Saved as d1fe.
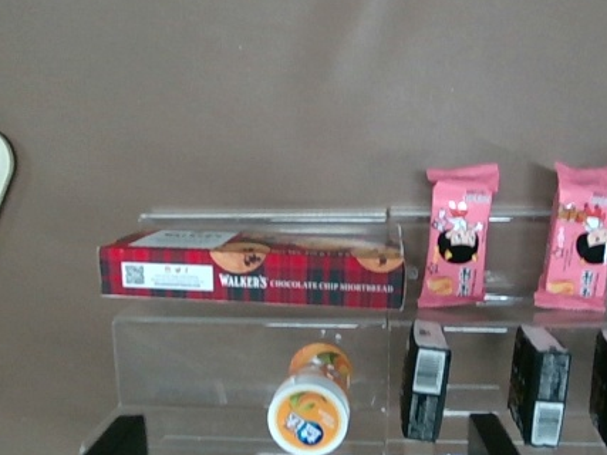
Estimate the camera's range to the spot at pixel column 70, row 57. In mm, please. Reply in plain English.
It's 540 mm away.
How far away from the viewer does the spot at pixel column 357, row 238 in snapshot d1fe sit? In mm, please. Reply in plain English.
Maybe 498 mm.
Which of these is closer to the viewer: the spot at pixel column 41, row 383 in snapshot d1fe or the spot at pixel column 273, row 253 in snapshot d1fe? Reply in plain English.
Looks like the spot at pixel column 273, row 253 in snapshot d1fe.
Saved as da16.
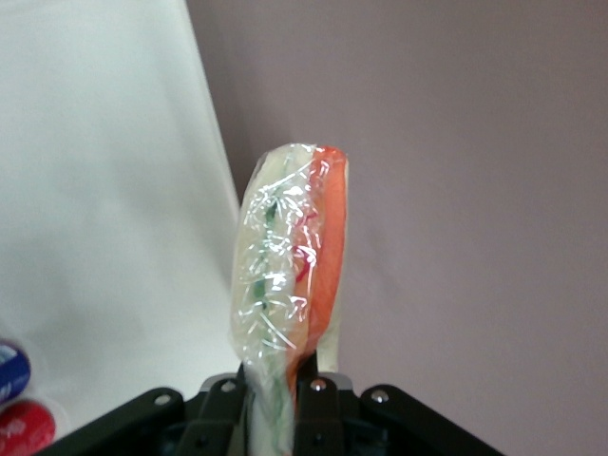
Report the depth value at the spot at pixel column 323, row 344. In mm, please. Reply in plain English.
Roughly 145 mm.
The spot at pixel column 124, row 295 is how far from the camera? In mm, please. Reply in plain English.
It's about 310 mm away.
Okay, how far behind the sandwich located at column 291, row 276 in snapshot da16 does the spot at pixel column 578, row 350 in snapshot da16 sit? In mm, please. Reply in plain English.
About 197 mm further away.
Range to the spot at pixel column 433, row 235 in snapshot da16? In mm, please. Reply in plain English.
About 318 mm from the camera.
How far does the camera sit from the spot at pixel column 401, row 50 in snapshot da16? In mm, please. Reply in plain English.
304 mm or so.
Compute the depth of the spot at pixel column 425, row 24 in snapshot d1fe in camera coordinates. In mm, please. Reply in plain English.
Roughly 489 mm.
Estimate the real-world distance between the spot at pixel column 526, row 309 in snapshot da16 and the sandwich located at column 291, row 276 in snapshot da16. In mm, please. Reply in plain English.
~284 mm
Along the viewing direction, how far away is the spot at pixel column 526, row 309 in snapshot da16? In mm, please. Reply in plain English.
The depth is 326 mm.
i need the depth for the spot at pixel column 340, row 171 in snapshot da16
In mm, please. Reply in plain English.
About 152 mm from the camera.
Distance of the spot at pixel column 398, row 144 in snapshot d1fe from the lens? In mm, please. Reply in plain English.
Roughly 506 mm.
